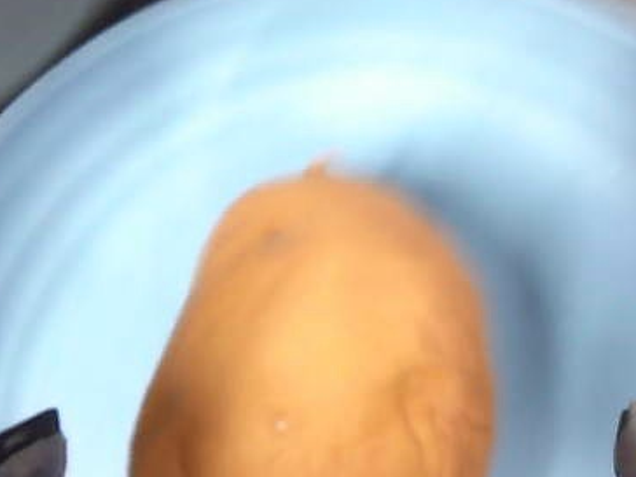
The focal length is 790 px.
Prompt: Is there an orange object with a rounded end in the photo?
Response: Yes, there is.

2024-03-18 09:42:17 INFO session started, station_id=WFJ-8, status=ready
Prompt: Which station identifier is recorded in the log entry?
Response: The recorded station identifier is WFJ-8.

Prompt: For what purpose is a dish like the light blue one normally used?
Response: Holding or serving food

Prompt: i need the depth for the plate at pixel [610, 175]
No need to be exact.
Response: That's 7 inches.

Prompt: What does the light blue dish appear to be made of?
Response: It appears to be made of a smooth, hard material such as plastic or glazed ceramic.

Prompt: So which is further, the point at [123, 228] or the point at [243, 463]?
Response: The point at [123, 228] lies farther out.

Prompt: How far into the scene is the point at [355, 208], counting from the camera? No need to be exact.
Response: The depth is 5 inches.

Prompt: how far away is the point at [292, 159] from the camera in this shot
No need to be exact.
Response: Looks like 7 inches.

